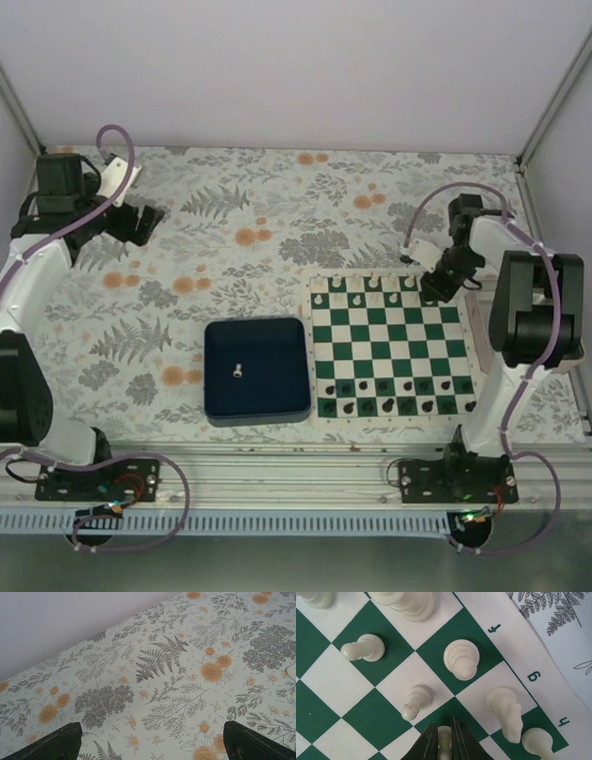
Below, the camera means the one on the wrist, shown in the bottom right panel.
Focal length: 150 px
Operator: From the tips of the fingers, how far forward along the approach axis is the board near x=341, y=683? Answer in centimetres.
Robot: That'd be 1.4 centimetres.
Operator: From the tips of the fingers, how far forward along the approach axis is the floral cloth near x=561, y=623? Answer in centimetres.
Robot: That'd be 1.5 centimetres.
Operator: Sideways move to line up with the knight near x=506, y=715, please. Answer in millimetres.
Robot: Looks like 28 millimetres to the right.
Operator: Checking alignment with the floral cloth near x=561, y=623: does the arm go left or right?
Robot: Right for the floral cloth near x=561, y=623.
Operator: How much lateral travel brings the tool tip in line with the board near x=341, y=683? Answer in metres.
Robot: I'd say 0.071 metres to the left.
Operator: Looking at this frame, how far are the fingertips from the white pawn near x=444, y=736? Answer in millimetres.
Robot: The gap is 4 millimetres.
